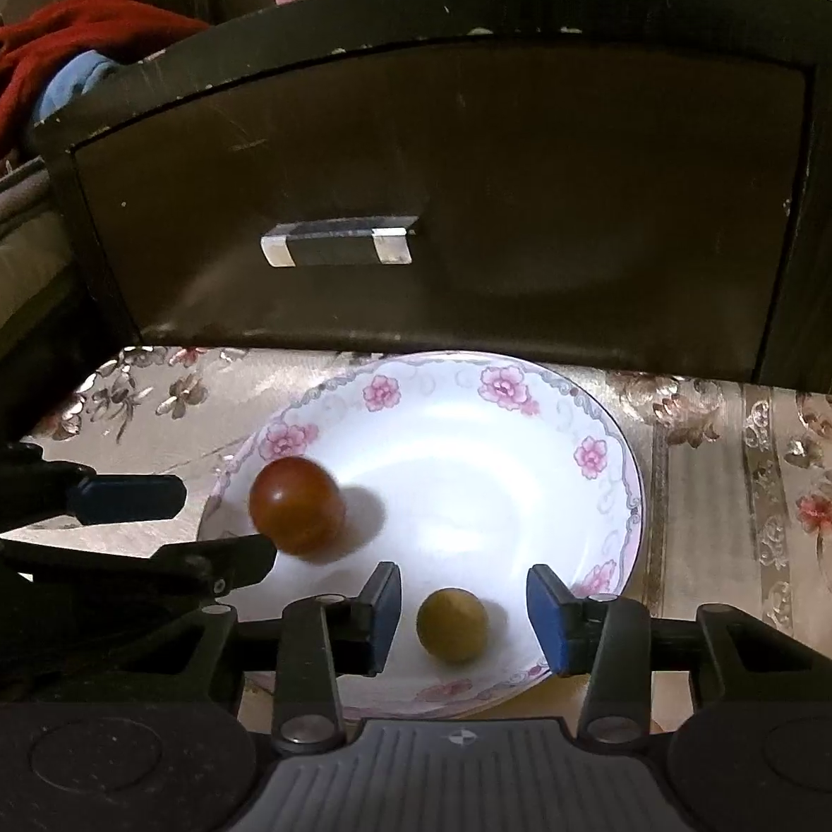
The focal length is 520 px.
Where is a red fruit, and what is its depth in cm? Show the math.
Location: (298, 506)
Endpoints: (297, 456), (297, 558)
Span in pixels = 558 - 456 = 102 px
Physical span ≈ 4.1 cm
Depth = focal length · physical span / span in pixels = 520 · 4.1 / 102 = 20.9 cm
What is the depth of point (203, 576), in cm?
13.4
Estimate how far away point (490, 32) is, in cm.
16.6
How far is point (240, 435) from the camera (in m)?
0.283
